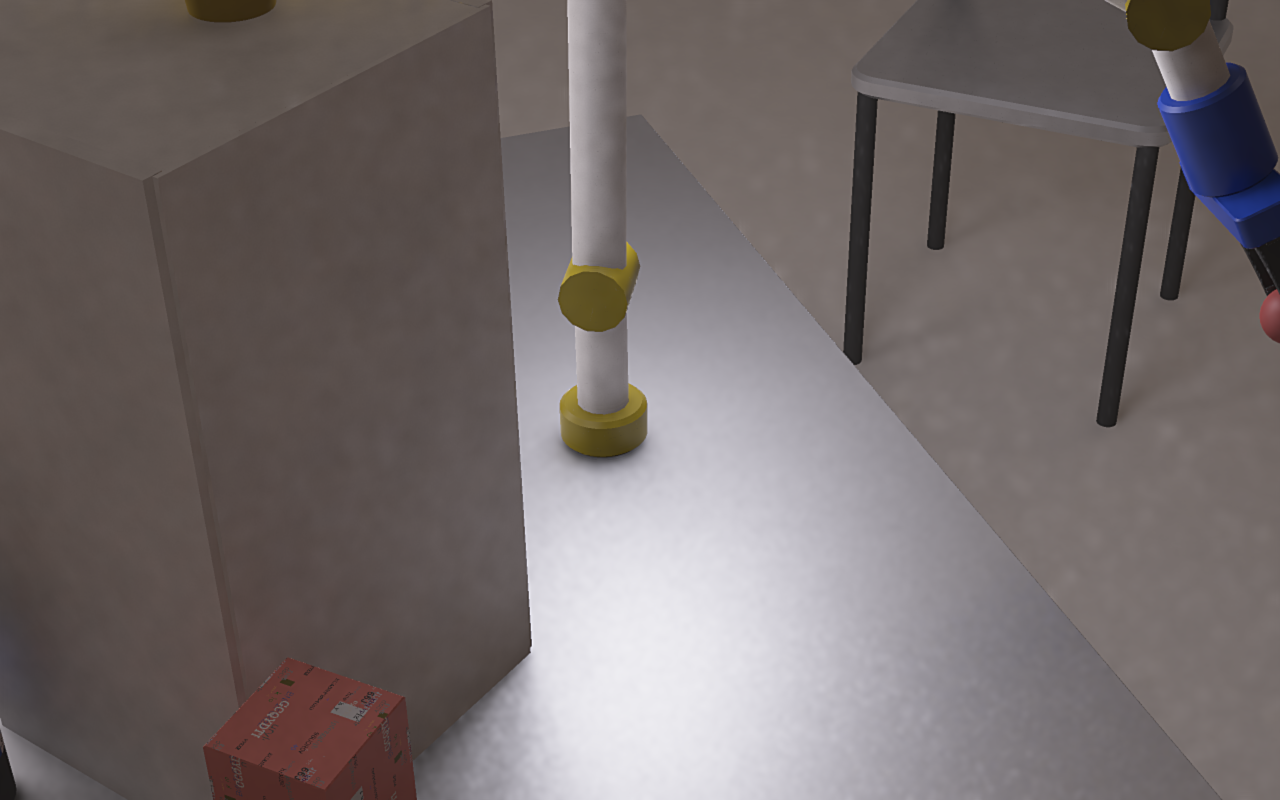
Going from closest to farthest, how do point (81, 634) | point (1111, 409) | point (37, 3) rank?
point (37, 3) → point (81, 634) → point (1111, 409)

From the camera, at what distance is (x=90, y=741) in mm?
1198

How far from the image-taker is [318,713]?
0.98 m

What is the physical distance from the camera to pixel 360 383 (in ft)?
3.47

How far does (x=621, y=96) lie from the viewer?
1358mm

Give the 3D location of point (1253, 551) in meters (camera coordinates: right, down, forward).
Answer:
(0.782, 0.193, 2.375)

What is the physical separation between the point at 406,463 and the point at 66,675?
26.4 centimetres

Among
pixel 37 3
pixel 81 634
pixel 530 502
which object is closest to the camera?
pixel 37 3

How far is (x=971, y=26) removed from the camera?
8.622 feet

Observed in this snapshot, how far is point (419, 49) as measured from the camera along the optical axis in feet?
3.31

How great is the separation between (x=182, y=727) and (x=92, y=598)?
94mm

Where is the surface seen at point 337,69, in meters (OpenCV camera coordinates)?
(-0.159, -0.174, 0.980)

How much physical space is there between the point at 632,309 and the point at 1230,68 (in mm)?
606

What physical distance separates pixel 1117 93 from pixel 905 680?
1.36m

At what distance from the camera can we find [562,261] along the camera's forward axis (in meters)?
1.78

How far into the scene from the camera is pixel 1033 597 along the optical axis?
53.61 inches

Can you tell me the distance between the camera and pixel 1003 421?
262.4cm

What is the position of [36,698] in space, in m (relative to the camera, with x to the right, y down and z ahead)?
(-0.393, 0.194, 1.215)

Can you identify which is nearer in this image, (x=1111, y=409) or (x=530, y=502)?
(x=530, y=502)

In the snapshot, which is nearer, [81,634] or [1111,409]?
[81,634]

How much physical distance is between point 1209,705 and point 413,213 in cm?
141.9

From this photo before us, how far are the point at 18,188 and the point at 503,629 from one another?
1.580 ft

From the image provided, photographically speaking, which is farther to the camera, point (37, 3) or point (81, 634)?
point (81, 634)
